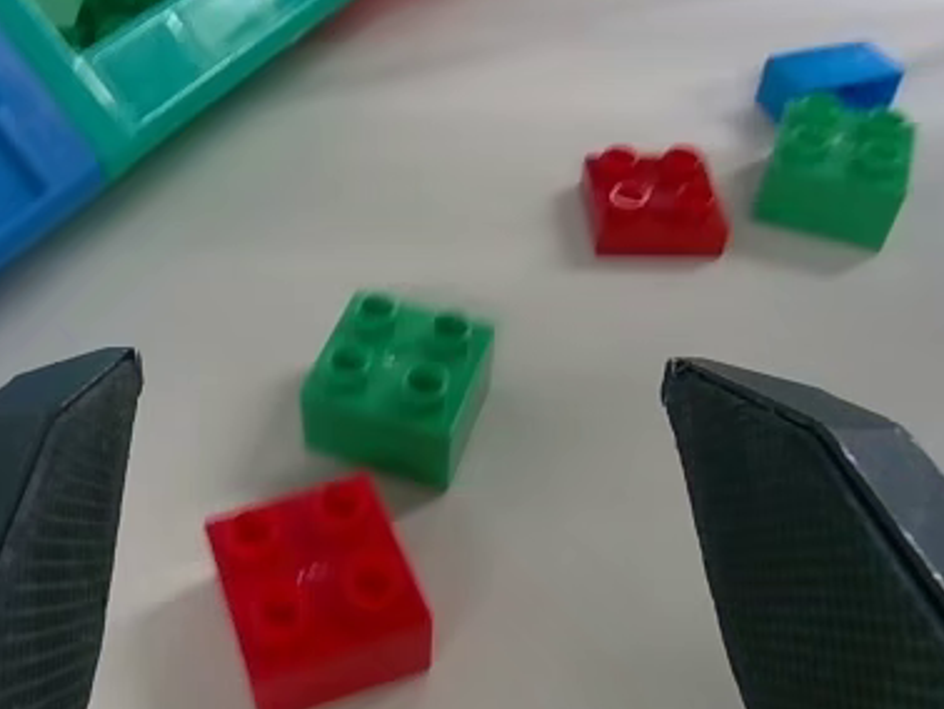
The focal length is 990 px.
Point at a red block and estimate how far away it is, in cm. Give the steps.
Pixel: (330, 620)
Edge pixels: (291, 494), (353, 692)
Apparent size = sqrt((353 - 291)^2 + (692 - 494)^2) = 207 px
Physical size: about 3.5 cm
Depth = focal length * physical size / apparent size = 990 * 3.5 / 207 = 16.7 cm
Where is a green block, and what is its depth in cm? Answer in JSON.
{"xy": [837, 178], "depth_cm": 23.7}
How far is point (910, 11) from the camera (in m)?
0.32
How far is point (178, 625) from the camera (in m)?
0.18
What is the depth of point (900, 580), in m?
0.06
